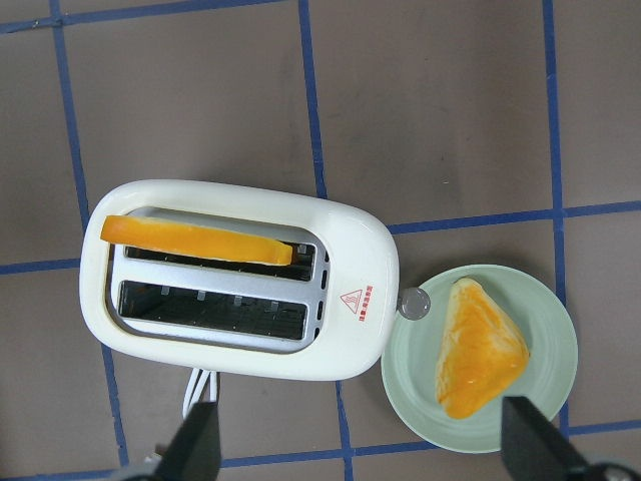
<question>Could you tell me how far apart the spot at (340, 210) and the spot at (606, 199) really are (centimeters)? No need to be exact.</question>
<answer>Roughly 32 centimeters.</answer>
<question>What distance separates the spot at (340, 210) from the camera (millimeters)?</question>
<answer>Roughly 319 millimeters.</answer>
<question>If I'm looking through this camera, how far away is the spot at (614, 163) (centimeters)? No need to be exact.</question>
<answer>Roughly 47 centimeters.</answer>
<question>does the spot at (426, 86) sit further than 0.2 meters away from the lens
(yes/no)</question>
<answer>Yes.</answer>
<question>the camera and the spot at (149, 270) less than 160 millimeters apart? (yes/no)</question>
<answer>No.</answer>
